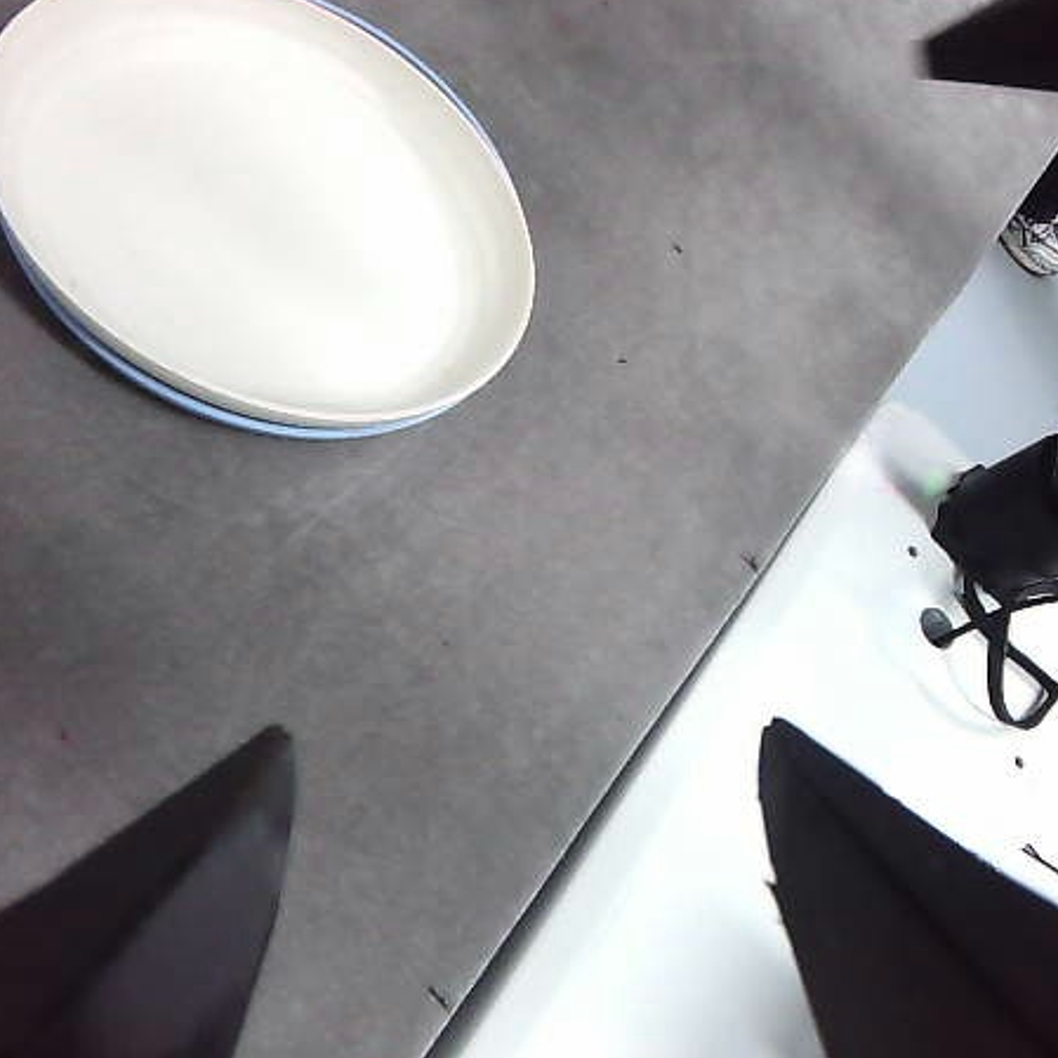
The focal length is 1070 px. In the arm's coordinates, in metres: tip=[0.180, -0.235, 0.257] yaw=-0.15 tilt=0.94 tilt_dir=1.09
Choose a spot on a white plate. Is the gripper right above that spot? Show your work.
White plate: pixel (250, 194)
Where the gripper would land: (208, 962)
Gap right in the picture ≈ -0.025 m (measured in the arm's xy plane; from this camera angle, the point appears right of the landing spot)
Gap up in the picture ≈ 0.273 m
Picture right, in the arm's axes = (cos(yaw), sin(yaw)) = (cos(-0.15), sin(-0.15)) = (0.989, -0.149)
Picture up, in the arm's axes = (-sin(yaw), cos(yaw)) = (0.149, 0.989)
Move = gap right · picture right + gap up · picture up = -0.025 · (0.989, -0.149) + 0.273 · (0.149, 0.989) = (0.016, 0.274) m
New position = tip + move = (0.180, -0.235) + (0.016, 0.274) = (0.196, 0.039) m
Distance to move = √(0.016² + 0.274²) = 0.274 m
Lined up (within 0.02 m)? 0.274 ≥ 0.02, so no
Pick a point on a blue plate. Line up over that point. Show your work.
Blue plate: pixel (149, 378)
Where the gripper would land: (208, 962)
Gap right in the picture ≈ -0.048 m
Gap up in the picture ≈ 0.178 m
Picture right, in the arm's axes = (cos(yaw), sin(yaw)) = (cos(-0.15), sin(-0.15)) = (0.989, -0.149)
Picture up, in the arm's axes = (-sin(yaw), cos(yaw)) = (0.149, 0.989)
Move = gap right · picture right + gap up · picture up = -0.048 · (0.989, -0.149) + 0.178 · (0.149, 0.989) = (-0.021, 0.183) m
New position = tip + move = (0.180, -0.235) + (-0.021, 0.183) = (0.159, -0.052) m
Distance to move = √((-0.021)² + 0.183²) = 0.184 m
Lined up before the move (within 0.02 m)? 0.184 ≥ 0.02, so no
